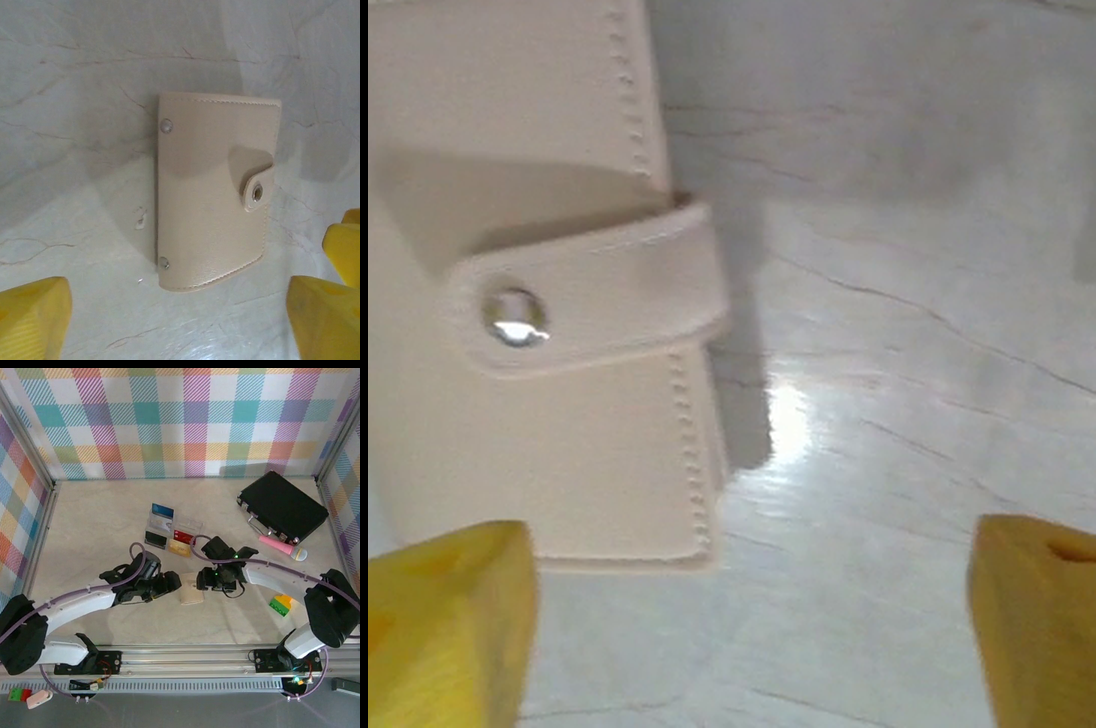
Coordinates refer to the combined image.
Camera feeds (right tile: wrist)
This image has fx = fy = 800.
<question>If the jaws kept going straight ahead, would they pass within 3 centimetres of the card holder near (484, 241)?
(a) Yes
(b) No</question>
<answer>b</answer>
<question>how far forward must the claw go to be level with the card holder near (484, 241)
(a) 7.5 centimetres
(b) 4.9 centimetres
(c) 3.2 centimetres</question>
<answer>b</answer>
